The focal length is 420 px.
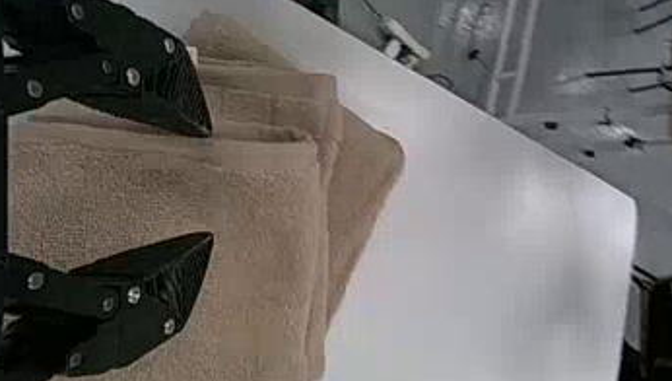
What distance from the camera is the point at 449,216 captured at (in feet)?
1.314

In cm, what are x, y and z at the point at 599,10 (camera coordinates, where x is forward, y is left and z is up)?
(221.6, -145.6, 99.5)

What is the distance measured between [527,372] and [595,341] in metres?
0.170

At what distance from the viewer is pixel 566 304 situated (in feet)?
1.732

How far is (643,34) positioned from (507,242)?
2.918 meters

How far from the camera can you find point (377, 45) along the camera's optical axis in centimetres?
138.4

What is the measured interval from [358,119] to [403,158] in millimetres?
50

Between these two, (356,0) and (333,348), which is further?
(356,0)

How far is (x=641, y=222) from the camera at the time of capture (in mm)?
2594

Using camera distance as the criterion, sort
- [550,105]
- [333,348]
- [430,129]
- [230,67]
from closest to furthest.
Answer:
[230,67], [333,348], [430,129], [550,105]

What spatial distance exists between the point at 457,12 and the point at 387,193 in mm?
1502

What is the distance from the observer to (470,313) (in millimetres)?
424

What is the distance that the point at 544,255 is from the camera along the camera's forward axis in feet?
1.626

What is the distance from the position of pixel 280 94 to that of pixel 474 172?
240 mm

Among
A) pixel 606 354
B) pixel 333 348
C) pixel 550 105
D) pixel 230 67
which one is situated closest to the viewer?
pixel 230 67

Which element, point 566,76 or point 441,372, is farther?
point 566,76

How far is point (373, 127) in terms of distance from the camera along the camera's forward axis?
1.140 ft

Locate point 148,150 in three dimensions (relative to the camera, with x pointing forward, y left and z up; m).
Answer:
(0.225, 0.098, 0.021)

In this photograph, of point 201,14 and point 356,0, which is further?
point 356,0

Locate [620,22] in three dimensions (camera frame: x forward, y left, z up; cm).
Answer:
(235.4, -167.8, 99.1)

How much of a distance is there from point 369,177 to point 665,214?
11.124ft

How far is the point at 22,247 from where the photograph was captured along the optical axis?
0.212 metres

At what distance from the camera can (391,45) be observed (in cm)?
135.6
